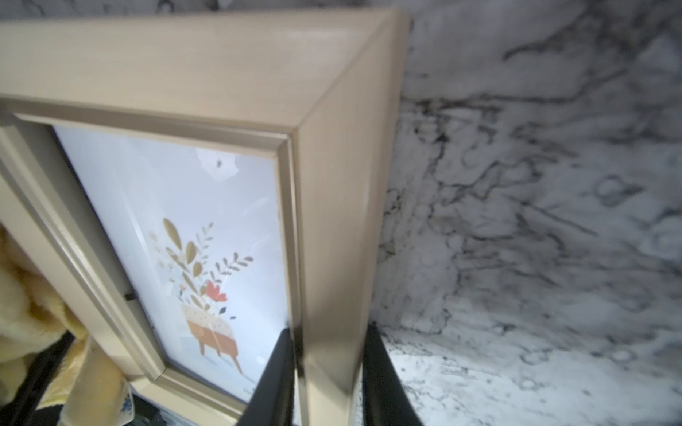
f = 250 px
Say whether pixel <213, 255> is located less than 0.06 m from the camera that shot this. no
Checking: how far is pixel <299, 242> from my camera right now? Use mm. Pixel <299, 242> sits about 65 mm away.
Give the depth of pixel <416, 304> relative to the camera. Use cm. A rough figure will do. Around 8 cm.
